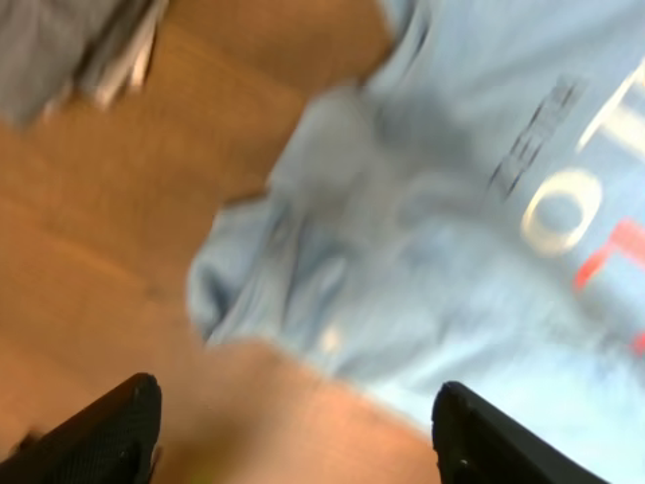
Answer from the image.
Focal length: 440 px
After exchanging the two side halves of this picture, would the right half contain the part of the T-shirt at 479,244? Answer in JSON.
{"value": "no"}
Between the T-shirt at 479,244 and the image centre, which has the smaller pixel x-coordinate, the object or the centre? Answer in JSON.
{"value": "the centre"}
